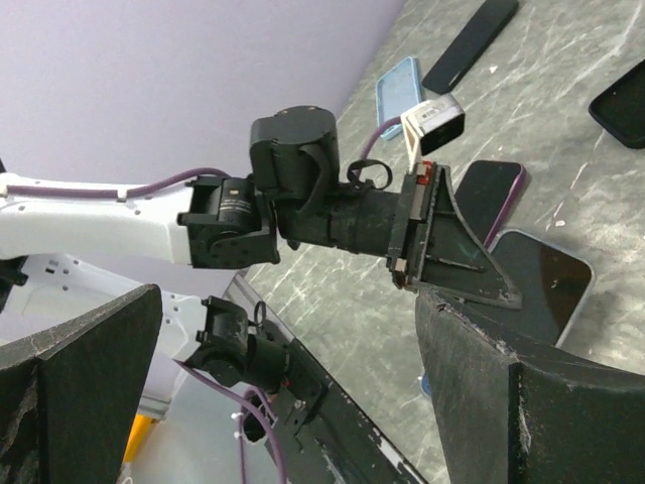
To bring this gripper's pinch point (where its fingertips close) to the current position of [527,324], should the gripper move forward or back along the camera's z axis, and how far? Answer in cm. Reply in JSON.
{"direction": "forward", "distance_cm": 21.8}

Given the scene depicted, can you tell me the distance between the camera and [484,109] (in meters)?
0.54

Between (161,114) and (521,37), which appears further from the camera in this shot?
(161,114)

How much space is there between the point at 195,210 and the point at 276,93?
0.48 m

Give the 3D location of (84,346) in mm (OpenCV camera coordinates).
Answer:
(-53, 23, 95)

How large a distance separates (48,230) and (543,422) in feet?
1.32

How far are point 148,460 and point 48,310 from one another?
49.2cm

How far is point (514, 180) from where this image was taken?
17.49 inches

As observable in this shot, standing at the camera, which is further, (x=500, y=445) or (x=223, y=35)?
(x=223, y=35)

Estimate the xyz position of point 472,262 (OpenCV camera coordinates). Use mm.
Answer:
(116, 16, 343)

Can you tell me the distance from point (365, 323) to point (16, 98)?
0.60 m

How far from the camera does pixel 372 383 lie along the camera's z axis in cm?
47.8

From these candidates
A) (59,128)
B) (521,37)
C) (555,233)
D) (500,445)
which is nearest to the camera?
(500,445)

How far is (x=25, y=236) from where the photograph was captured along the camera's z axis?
36.4 centimetres

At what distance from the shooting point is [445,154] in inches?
21.87

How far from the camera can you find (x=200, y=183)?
1.275 feet

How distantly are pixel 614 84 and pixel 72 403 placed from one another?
0.48 m

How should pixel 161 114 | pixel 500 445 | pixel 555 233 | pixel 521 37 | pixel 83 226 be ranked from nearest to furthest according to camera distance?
pixel 500 445 < pixel 83 226 < pixel 555 233 < pixel 521 37 < pixel 161 114

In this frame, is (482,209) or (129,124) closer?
(482,209)

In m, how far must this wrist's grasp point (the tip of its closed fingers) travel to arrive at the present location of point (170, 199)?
0.27

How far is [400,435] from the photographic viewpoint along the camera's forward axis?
0.42m

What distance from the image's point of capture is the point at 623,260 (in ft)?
1.13

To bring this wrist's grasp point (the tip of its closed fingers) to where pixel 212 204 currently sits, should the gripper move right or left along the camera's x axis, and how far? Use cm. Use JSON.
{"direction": "left", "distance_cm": 8.4}

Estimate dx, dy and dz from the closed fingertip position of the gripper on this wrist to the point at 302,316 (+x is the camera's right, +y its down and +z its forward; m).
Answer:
(-0.017, 0.089, 0.482)

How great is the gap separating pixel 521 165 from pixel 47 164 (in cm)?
66.3

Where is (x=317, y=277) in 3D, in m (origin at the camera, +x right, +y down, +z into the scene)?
(-0.007, 0.052, 0.643)

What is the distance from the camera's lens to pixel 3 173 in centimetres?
37.7
